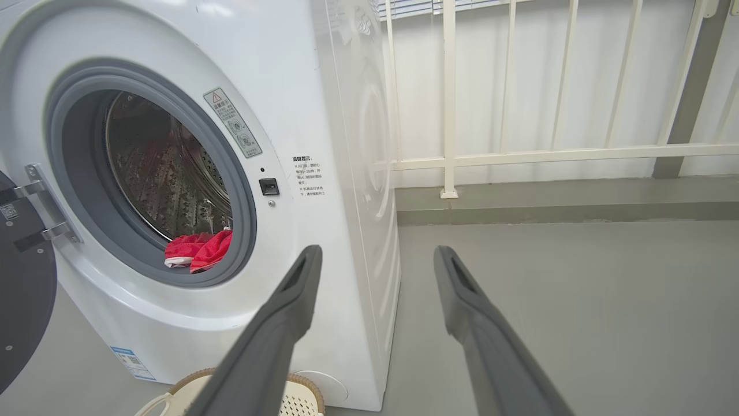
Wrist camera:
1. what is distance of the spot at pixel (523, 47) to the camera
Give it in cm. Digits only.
92.8
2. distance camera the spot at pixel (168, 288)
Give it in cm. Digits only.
45.8
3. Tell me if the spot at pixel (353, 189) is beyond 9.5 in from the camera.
Yes
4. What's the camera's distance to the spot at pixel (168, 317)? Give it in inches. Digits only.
18.6
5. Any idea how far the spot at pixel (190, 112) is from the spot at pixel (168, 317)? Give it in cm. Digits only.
36.3
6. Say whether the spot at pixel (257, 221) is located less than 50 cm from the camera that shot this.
Yes
